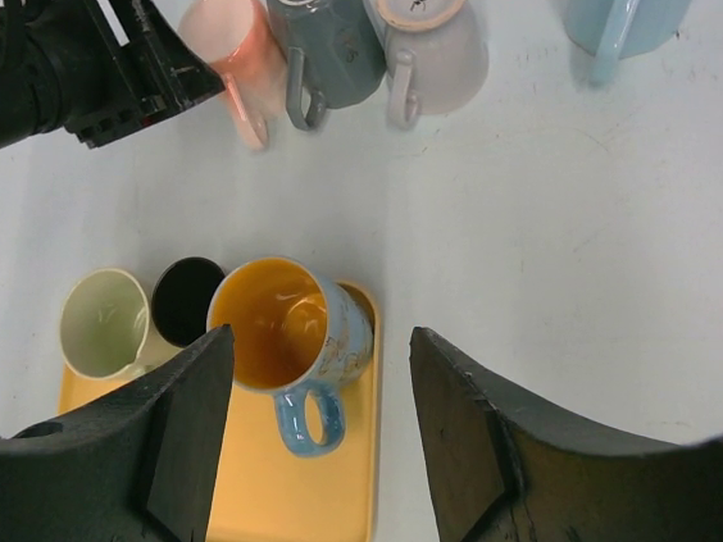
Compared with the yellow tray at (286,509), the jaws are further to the right in the image.
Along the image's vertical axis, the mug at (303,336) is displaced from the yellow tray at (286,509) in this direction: up.
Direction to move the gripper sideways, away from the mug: right.
